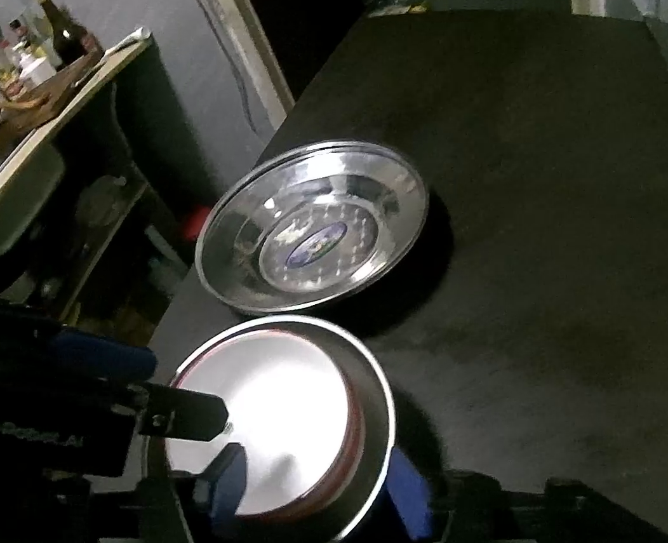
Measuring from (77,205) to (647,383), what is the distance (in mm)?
1297

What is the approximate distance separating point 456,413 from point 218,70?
40.48 inches

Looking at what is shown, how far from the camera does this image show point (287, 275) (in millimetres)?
311

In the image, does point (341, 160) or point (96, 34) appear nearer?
point (341, 160)

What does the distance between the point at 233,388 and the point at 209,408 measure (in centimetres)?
3.4

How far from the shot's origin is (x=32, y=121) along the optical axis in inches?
32.22

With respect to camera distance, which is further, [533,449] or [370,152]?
[370,152]

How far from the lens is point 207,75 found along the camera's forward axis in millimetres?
1044

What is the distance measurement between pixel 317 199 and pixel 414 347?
0.143m

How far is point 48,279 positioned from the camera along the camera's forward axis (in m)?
1.008

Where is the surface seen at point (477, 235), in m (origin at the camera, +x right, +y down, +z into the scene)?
(0.096, -0.025, 0.305)

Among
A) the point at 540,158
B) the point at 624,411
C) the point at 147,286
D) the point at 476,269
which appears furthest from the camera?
the point at 147,286

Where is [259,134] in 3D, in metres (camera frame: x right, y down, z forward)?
(-0.189, -0.356, 1.170)

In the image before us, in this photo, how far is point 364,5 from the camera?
156.7 cm

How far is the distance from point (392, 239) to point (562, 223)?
0.119 meters

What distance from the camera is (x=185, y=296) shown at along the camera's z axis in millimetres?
348

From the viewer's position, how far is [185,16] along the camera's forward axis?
36.12 inches

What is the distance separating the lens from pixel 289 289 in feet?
0.979

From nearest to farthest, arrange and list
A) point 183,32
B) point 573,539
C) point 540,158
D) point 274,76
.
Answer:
point 573,539
point 540,158
point 183,32
point 274,76

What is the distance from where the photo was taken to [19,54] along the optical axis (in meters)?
0.970

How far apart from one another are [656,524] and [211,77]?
115.9 centimetres

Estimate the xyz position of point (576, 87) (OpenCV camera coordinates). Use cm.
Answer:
(23.4, -18.6, 38.9)

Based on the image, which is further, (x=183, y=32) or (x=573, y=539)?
(x=183, y=32)
